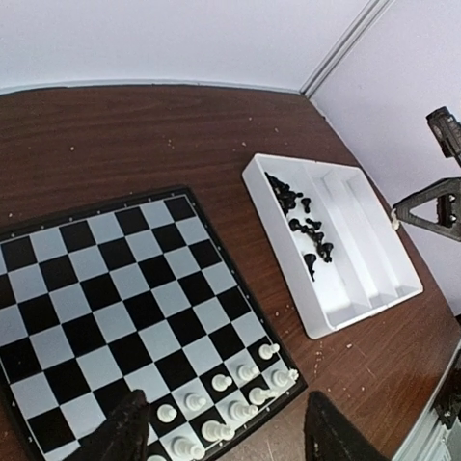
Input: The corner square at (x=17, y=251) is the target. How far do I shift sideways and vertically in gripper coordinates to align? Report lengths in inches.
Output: left: 7.8 in, down: 1.3 in
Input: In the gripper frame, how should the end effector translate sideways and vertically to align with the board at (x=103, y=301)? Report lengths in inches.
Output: left: 4.5 in, down: 3.3 in
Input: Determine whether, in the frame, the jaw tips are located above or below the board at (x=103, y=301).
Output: below
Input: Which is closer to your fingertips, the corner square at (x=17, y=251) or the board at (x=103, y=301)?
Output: the board
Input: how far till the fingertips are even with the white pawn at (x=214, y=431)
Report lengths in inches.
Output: ~4.0 in
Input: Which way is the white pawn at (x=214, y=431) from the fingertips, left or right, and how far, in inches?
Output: left: 0.4 in
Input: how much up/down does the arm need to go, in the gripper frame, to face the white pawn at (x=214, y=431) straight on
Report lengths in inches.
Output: down: 7.1 in
